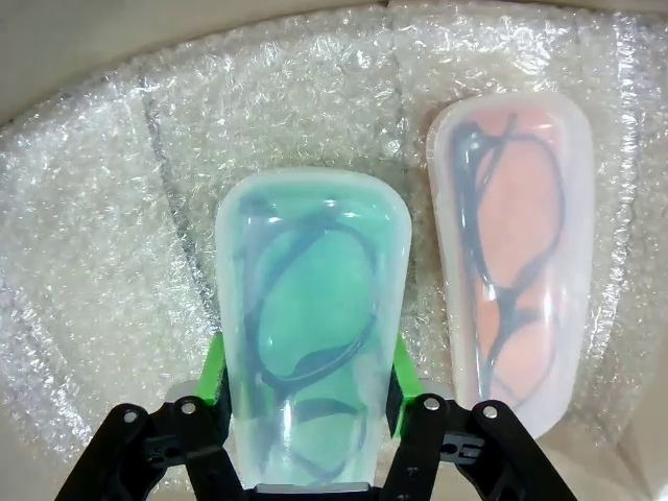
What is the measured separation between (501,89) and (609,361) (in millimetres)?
167

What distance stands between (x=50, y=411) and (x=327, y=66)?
237mm

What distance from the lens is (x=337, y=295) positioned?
0.123 metres

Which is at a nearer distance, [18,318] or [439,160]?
[439,160]

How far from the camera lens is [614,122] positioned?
12.1 centimetres

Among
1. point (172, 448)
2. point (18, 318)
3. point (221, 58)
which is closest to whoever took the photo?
point (172, 448)

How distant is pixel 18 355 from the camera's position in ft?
0.500

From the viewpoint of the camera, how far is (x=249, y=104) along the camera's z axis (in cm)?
12.5

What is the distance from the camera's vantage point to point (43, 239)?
5.47 inches

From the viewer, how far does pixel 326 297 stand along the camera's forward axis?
12.2cm

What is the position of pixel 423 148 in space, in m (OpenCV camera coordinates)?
(0.032, -0.040, 0.132)

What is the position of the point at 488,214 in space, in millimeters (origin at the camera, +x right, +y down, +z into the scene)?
(54, -15, 124)

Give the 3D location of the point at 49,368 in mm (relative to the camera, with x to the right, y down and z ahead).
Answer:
(-162, 63, 165)

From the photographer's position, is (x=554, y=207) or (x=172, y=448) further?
(x=554, y=207)

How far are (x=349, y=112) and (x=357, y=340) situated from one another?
80 millimetres

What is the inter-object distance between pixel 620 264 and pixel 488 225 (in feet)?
0.299

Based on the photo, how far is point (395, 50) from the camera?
0.388 ft

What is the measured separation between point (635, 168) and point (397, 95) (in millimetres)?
112

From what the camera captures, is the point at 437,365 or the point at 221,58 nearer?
the point at 221,58

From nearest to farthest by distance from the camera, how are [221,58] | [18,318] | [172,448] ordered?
[172,448]
[221,58]
[18,318]

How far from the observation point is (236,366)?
0.408ft

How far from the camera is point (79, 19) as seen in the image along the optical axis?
0.099 metres

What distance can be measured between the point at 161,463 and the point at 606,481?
24.0 cm
